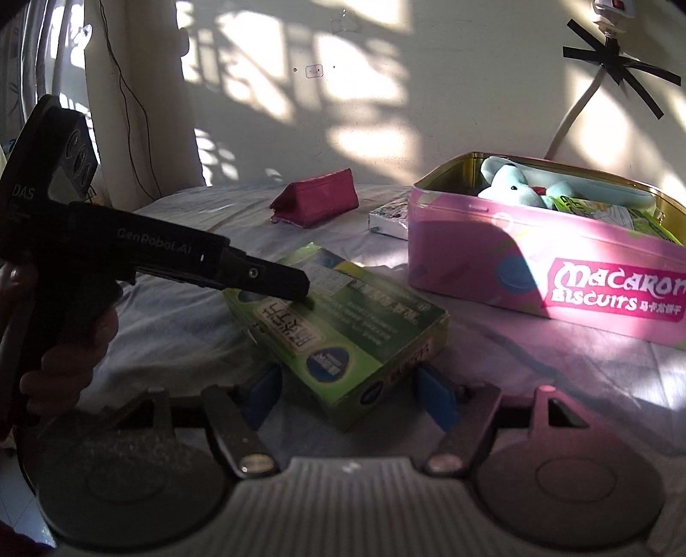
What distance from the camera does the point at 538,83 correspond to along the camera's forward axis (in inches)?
13.16

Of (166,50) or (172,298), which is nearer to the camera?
(172,298)

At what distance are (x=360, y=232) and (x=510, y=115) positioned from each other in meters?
0.316

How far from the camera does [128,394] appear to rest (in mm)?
158

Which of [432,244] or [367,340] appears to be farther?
[432,244]

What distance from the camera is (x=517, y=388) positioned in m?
0.142

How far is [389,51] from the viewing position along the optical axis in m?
0.393

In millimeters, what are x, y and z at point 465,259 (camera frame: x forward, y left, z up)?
(190, -71, 22)

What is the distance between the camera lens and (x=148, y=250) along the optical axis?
0.104m

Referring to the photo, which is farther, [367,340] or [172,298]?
[172,298]

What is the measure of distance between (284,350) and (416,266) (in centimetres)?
11.1

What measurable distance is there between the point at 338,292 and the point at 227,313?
0.317 ft

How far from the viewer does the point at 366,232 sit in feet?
1.049

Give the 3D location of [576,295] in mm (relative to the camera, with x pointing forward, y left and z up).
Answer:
(160, -138, -1)

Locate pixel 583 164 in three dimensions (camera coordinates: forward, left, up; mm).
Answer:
(370, -362, 203)

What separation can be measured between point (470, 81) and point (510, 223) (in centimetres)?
36.3

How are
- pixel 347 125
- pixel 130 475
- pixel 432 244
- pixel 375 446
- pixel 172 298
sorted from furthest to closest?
pixel 347 125 > pixel 172 298 > pixel 432 244 > pixel 375 446 > pixel 130 475

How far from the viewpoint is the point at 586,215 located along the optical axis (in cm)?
20.1

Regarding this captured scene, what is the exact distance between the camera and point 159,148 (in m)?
0.670

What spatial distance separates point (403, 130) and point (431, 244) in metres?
0.357

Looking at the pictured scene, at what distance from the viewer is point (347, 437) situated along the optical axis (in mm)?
134

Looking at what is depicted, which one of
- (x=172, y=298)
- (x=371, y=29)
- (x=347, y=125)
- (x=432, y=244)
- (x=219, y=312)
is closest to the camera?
(x=432, y=244)

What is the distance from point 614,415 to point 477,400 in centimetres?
10.8
